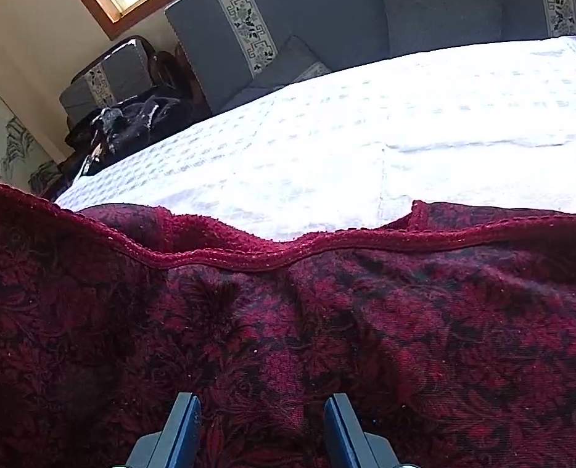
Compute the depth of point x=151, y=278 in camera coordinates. 0.154 meters
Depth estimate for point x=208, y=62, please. 1.265 meters
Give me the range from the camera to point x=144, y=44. 1.350 meters
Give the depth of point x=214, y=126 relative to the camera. 0.527 meters
